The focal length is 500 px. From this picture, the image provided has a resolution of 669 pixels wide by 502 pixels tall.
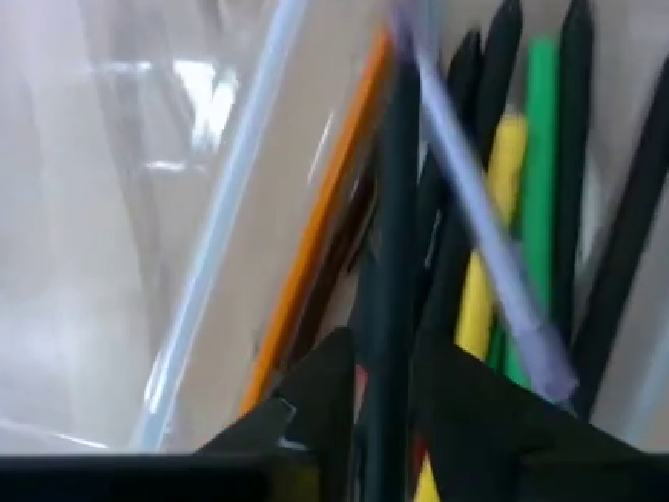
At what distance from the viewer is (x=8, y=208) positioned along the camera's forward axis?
0.792 ft

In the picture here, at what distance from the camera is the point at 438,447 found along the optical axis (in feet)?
0.272

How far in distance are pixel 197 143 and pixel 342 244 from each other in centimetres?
8.1

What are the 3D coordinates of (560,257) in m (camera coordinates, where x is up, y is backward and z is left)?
(-0.002, -0.154, -0.070)

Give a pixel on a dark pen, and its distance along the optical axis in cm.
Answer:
(392, 258), 15.3 cm

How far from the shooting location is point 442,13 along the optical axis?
0.184 metres

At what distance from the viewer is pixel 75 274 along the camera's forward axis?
0.226 metres

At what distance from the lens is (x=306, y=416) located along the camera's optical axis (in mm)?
67

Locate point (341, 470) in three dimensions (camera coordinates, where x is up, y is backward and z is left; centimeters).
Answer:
(-3.1, -6.9, -0.1)

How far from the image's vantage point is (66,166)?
0.233 m

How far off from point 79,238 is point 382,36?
0.522 ft

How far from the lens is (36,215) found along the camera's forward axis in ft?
0.773

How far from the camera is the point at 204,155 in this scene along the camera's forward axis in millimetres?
211

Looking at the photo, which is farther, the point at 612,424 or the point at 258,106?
the point at 258,106

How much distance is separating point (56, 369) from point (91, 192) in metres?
0.082

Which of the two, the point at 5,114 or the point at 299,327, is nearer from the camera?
the point at 299,327
